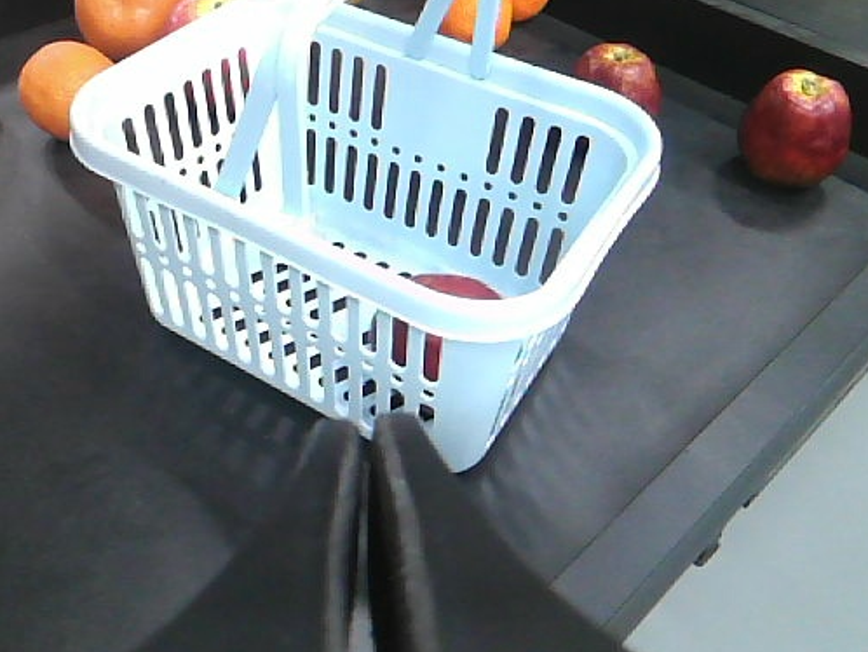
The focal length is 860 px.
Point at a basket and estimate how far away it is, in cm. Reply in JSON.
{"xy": [232, 288], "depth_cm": 45.3}
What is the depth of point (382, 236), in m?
0.578
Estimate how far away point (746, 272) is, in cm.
58.3
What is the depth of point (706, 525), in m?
0.368
